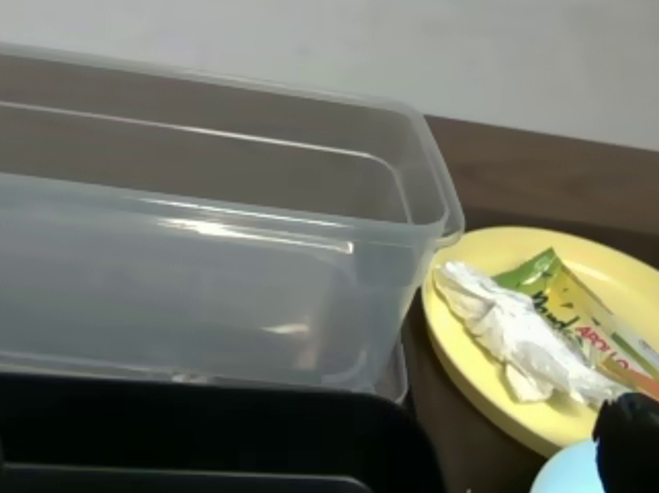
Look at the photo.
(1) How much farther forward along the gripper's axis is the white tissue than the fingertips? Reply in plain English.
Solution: Projected onto the approach axis, the distance from the fingertips to the white tissue comes to 17.9 cm.
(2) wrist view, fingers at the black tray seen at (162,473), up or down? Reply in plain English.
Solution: Judging by the wrist camera, the tool tip reaches alignment with the black tray by moving down.
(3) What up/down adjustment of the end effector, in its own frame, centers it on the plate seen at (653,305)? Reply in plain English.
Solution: In the end effector's frame, the vertical correction needed to align with the plate seen at (653,305) is 16.3 cm down.
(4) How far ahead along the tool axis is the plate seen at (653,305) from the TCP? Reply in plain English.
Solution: The axial distance from the jaws to the plate seen at (653,305) is 26.0 cm.
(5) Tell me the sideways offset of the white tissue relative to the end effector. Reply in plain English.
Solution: The arm's lateral step to align the jaws with the white tissue is 12.1 cm right.
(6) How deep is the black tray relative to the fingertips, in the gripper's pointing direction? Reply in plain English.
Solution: Along the gripper's pointing direction, the black tray lies ahead of the fingertips by 11.8 cm.
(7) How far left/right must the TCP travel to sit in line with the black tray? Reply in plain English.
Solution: With respect to the gripper tips, the lateral displacement of the black tray is 5.2 cm left.
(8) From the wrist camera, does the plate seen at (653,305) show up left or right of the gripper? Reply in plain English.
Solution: Relative to the end effector, the plate seen at (653,305) falls on the right.
